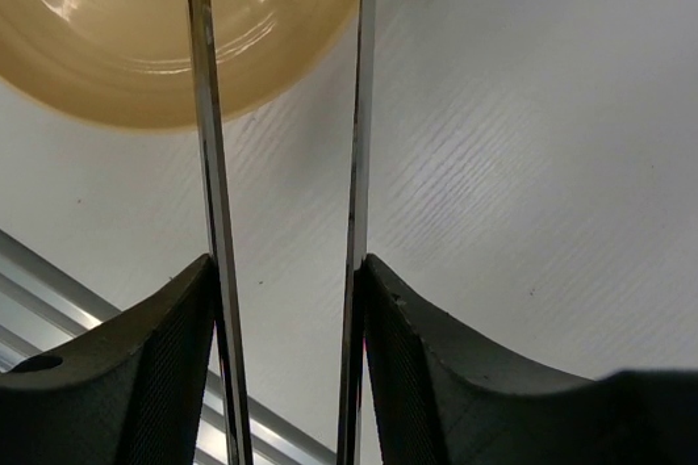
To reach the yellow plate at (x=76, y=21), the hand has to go left.
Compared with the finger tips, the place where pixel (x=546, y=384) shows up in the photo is lower.
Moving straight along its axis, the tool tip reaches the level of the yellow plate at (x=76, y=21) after 0.124 m.
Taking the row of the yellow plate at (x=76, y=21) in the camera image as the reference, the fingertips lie below it.
